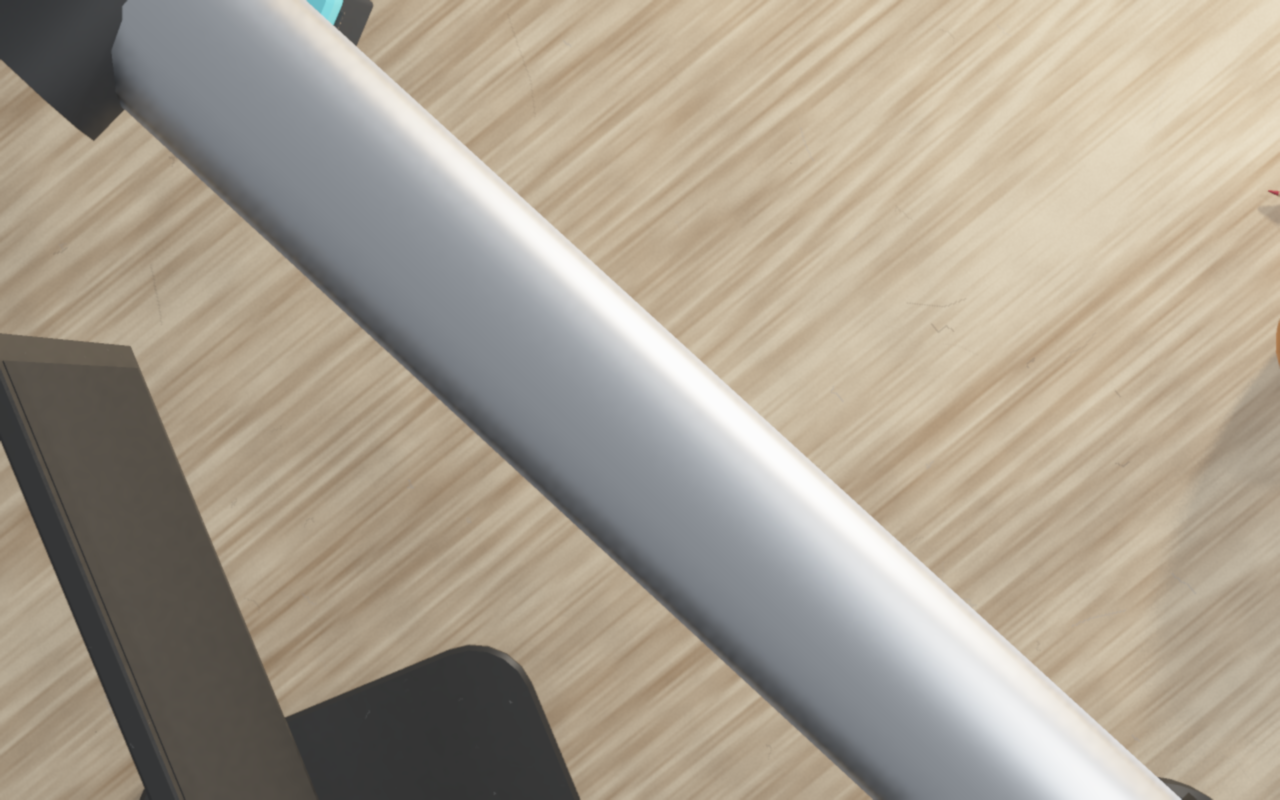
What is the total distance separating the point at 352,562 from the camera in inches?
62.90

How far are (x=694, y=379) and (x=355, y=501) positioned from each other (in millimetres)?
559

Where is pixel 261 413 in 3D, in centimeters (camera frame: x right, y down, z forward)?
(-15.2, 0.5, 159.7)

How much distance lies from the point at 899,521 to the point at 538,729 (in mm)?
167

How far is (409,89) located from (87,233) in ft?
0.464

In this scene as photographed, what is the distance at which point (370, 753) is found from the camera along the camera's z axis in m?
1.588

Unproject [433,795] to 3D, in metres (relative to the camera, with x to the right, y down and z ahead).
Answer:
(-0.082, 0.158, 1.588)

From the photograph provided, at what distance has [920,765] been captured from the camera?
40.73 inches

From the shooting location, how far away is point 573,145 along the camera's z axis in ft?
5.241

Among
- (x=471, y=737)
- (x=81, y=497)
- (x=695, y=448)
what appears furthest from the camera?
(x=471, y=737)

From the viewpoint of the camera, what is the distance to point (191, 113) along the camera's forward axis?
1062 mm

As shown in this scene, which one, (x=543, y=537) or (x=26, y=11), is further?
(x=543, y=537)

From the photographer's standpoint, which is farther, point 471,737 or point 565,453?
point 471,737

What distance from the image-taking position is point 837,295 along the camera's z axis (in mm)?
1598

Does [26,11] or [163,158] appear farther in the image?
[163,158]

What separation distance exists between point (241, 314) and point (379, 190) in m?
0.553

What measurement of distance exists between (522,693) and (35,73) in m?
0.578

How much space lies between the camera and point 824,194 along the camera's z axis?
1597 millimetres

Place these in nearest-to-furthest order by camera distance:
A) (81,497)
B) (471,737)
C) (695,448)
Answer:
1. (695,448)
2. (81,497)
3. (471,737)

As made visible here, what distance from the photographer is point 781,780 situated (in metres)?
1.598

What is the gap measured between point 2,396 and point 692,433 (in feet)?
0.698

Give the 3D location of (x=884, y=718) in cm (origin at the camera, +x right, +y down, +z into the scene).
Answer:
(6.4, 8.3, 103.5)

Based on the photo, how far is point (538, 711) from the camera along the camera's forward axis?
1588 millimetres
